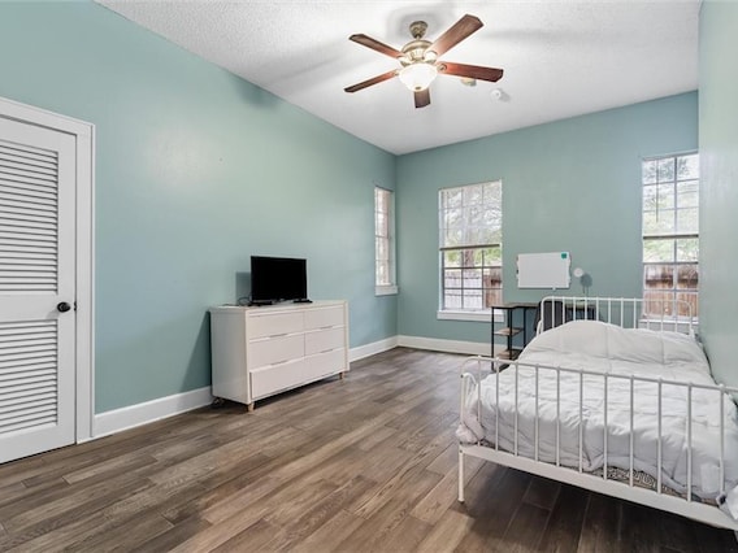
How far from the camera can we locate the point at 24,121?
2.22m

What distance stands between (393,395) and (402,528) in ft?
6.15

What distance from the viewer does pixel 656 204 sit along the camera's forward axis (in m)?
4.26

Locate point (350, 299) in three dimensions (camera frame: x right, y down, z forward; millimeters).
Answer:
(-257, 299, 4951)

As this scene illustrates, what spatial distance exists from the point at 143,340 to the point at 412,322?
3816 mm

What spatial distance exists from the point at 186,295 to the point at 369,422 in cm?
182

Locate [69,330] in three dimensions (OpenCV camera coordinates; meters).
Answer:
(-1.98, 0.36, 2.40)

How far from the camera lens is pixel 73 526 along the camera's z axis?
163cm

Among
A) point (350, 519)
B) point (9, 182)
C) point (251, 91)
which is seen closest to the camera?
point (350, 519)

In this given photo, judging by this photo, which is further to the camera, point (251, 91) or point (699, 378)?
point (251, 91)

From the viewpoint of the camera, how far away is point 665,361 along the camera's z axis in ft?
8.85

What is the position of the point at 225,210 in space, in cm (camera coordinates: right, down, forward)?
(-132, -60, 340)

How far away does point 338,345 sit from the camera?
4.06m

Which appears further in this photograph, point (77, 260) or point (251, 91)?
point (251, 91)

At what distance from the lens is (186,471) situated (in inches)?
82.9

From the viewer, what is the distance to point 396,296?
5.91m

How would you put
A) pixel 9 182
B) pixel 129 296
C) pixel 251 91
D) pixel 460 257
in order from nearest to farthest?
pixel 9 182, pixel 129 296, pixel 251 91, pixel 460 257

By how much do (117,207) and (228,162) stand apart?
1.09 m

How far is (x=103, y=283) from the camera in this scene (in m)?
2.57

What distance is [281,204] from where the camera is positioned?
3.99m

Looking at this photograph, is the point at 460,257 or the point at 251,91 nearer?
the point at 251,91

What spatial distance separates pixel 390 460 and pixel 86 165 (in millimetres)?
2786

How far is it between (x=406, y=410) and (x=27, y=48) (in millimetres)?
3599
